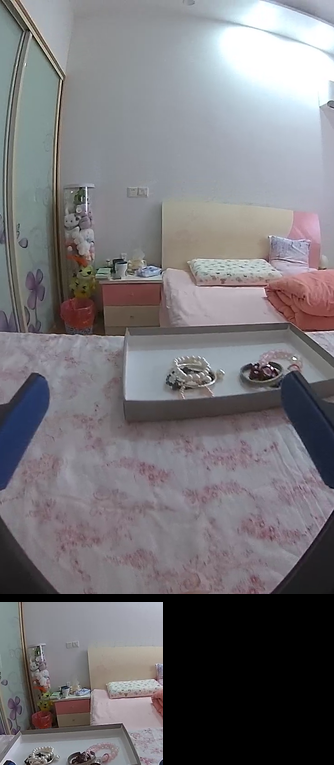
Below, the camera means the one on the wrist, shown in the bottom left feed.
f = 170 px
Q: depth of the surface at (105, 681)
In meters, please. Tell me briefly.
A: The depth of the surface at (105, 681) is 2.282 m.
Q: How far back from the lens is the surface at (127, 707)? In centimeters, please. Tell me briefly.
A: The distance from the camera to the surface at (127, 707) is 156.9 cm.
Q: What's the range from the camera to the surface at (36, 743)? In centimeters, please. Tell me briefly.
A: Measured from the camera, the surface at (36, 743) is 47.7 cm away.
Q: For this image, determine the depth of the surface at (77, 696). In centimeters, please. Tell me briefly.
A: From the lens, the surface at (77, 696) is about 207.9 cm away.
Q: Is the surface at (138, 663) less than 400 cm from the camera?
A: yes
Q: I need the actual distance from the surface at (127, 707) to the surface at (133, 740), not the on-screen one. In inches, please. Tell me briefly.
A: Measured in 3D, the distance from the surface at (127, 707) to the surface at (133, 740) is 45.8 in.
